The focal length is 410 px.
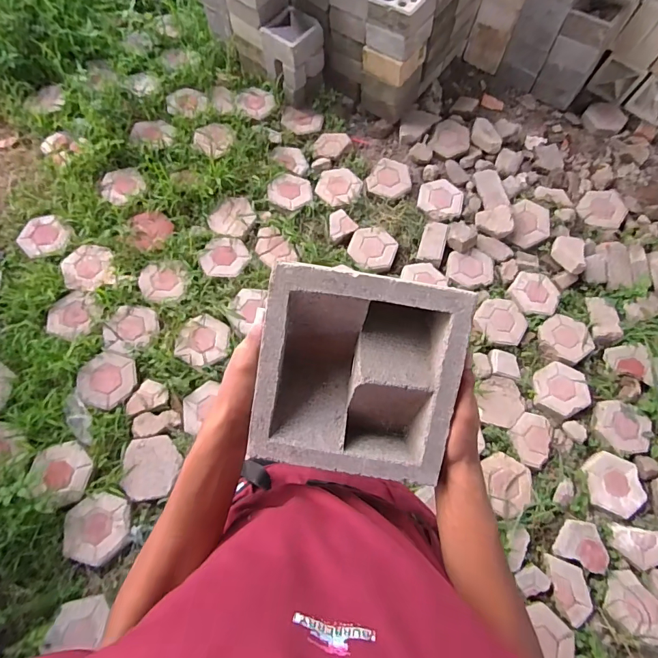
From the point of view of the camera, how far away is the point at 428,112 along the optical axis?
6.599 feet

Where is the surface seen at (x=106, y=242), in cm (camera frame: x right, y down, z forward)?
(-90.2, -35.0, 166.2)

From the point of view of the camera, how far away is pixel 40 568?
1211mm

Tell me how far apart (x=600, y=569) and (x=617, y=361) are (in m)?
0.762

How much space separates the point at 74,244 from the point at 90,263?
10.4cm

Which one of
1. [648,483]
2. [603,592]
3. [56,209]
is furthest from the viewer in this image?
[56,209]

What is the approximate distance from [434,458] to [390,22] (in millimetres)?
1862

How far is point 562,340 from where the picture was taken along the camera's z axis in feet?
5.433

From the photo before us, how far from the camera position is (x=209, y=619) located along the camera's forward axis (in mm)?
238

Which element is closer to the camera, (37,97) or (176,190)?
(176,190)

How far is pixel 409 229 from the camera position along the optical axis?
5.933 feet

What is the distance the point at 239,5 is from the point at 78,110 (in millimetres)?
863

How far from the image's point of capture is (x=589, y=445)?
1544mm

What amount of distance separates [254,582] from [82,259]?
1.720 m

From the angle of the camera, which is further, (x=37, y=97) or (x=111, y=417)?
(x=37, y=97)

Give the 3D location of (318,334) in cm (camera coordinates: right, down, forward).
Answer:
(-1.1, 0.6, 44.6)

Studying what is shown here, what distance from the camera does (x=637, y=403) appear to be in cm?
160.4

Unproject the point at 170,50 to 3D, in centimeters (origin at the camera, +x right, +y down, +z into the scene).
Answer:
(-79.7, -139.6, 206.1)

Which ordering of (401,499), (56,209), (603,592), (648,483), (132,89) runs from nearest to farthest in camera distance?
(401,499) < (603,592) < (648,483) < (56,209) < (132,89)

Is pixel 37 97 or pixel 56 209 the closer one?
pixel 56 209

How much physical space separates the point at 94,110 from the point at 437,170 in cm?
153.3

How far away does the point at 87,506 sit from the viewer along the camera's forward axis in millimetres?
1320

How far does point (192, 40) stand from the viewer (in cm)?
207.5
